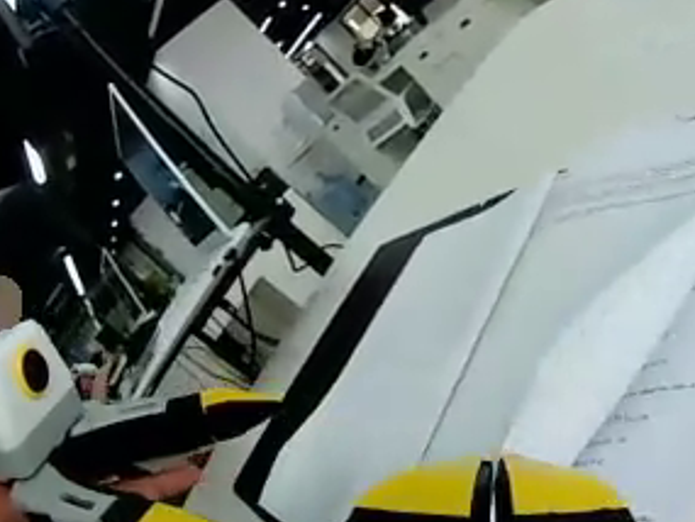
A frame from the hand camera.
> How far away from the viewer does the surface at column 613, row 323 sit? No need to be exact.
19 centimeters
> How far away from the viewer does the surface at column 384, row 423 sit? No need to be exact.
31 centimeters
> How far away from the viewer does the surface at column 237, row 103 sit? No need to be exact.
446 centimeters
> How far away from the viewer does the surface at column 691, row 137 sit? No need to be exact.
24 centimeters
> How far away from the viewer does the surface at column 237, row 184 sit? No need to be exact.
75 centimeters
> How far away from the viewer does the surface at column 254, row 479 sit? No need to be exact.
44 centimeters
